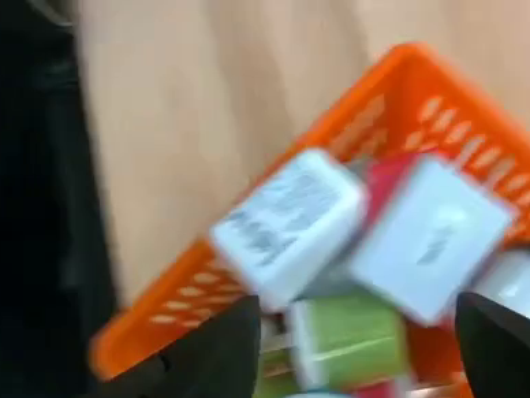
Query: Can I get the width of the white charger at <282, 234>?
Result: 3.5 centimeters
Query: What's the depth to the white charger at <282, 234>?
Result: 14.0 centimeters
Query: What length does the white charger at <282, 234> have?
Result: 4.9 centimeters
